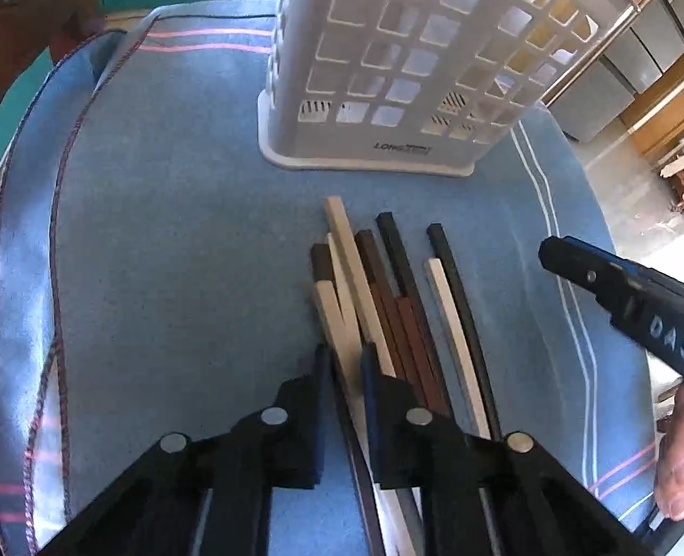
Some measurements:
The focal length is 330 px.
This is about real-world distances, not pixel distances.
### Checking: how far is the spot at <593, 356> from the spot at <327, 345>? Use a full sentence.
The spot at <593, 356> and the spot at <327, 345> sit about 18.3 centimeters from each other.

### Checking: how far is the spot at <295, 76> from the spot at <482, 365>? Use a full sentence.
The spot at <295, 76> and the spot at <482, 365> sit about 15.3 centimeters from each other.

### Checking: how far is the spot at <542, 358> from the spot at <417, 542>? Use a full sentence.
The spot at <542, 358> and the spot at <417, 542> sit about 12.0 centimeters from each other.

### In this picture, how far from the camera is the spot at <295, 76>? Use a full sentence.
The camera depth at the spot at <295, 76> is 10.8 centimeters.

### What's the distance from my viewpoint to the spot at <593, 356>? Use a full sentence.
By my estimate, the spot at <593, 356> is 17.0 centimeters from the camera.

